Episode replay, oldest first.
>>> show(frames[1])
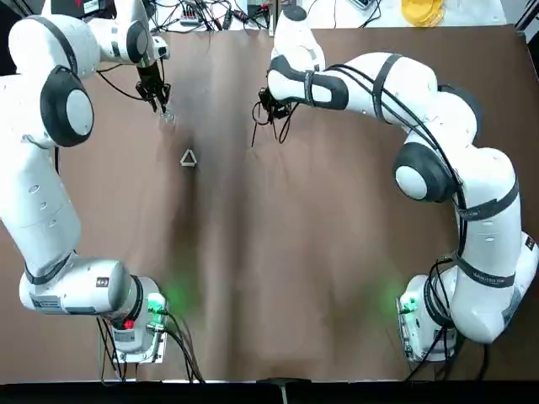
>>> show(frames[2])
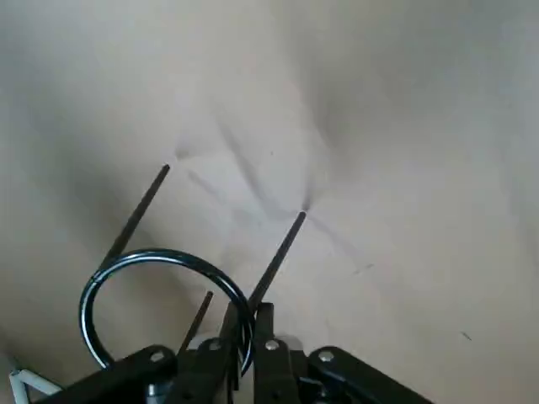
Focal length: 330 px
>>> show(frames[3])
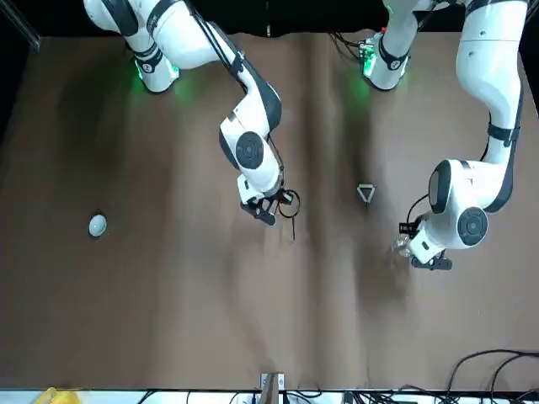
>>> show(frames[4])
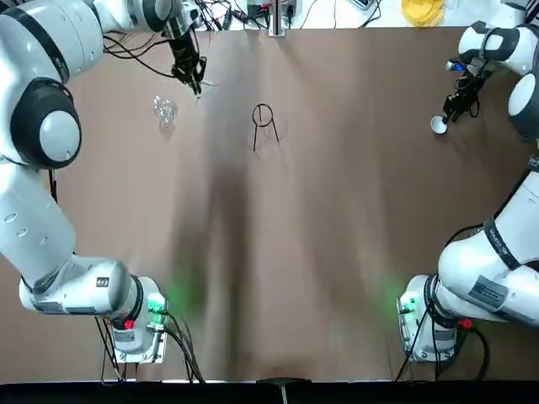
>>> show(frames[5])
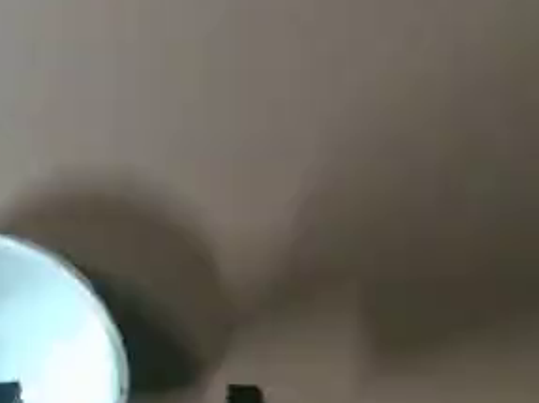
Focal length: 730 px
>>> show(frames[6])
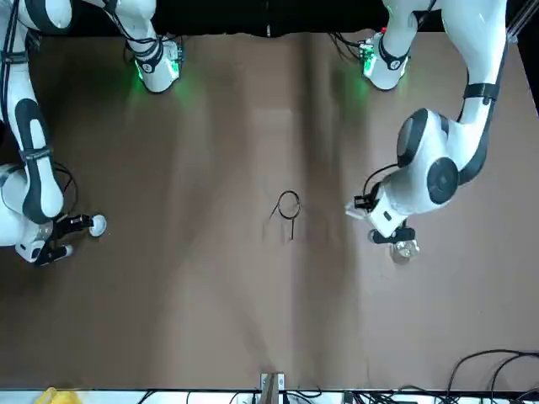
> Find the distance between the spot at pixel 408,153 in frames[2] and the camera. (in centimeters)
23.4 centimeters.
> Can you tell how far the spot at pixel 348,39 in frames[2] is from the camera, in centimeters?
21.6 centimeters.
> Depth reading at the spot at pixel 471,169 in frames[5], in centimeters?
15.9 centimeters.
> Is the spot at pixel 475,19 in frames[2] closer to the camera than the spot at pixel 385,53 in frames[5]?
No.
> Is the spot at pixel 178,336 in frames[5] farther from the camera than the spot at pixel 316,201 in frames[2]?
No.
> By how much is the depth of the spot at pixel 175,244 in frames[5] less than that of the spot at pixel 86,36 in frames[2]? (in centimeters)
7.2 centimeters.
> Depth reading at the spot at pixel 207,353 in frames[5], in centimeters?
18.3 centimeters.
